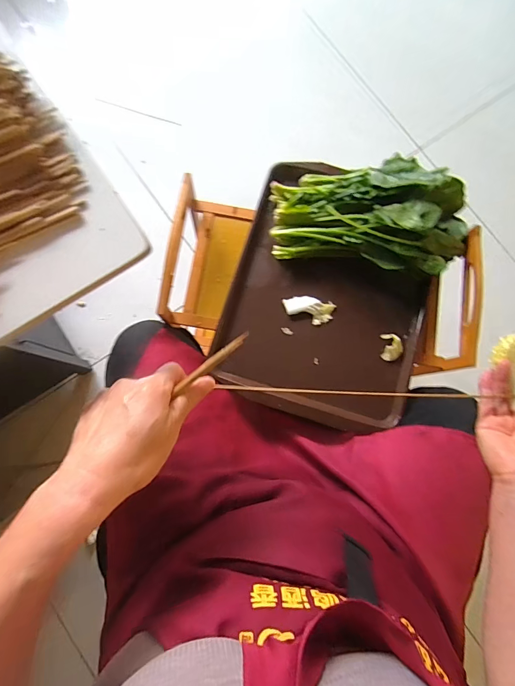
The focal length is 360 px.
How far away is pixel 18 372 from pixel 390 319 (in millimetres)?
1202

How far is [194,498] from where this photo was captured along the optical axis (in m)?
0.41

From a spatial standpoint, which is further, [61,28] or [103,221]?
[61,28]

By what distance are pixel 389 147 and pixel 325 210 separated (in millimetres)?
757

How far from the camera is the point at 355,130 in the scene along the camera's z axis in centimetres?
119.0

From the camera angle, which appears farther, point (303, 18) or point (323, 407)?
point (303, 18)

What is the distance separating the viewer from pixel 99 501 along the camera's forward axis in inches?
9.82

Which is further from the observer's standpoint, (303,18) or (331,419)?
(303,18)

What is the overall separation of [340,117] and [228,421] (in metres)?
1.15

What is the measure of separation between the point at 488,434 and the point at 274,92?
1331mm

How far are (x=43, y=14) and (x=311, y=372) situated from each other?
1.54 meters

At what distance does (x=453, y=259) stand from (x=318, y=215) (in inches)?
9.42

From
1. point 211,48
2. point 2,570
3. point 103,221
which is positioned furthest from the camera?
point 211,48

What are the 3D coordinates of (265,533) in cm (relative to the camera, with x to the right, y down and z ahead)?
(0.8, 20.1, 38.2)

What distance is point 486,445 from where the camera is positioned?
405mm

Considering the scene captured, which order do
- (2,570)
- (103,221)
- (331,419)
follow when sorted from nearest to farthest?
(2,570)
(103,221)
(331,419)

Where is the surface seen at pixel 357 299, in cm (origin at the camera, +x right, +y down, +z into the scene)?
(16.6, -7.2, 60.2)

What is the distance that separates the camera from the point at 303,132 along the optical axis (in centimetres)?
125.3

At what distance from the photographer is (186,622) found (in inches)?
11.03

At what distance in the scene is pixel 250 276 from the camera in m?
0.61

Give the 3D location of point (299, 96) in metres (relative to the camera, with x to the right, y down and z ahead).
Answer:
(0.147, -0.856, 1.256)

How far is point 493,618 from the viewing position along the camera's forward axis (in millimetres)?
345

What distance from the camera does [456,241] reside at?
57.6cm
